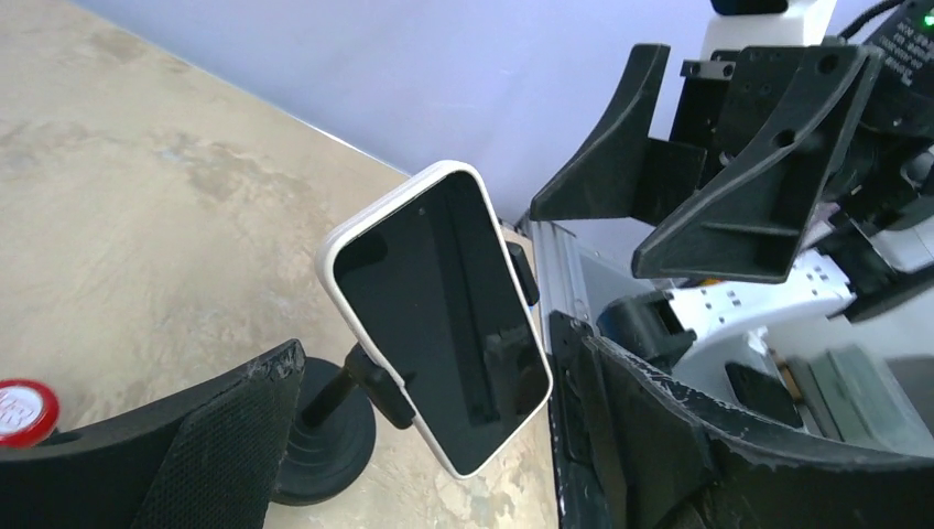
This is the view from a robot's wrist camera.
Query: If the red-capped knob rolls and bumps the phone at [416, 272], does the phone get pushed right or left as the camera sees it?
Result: right
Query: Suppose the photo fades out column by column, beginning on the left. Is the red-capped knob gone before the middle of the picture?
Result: yes
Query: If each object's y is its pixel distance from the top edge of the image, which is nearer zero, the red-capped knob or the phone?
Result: the phone
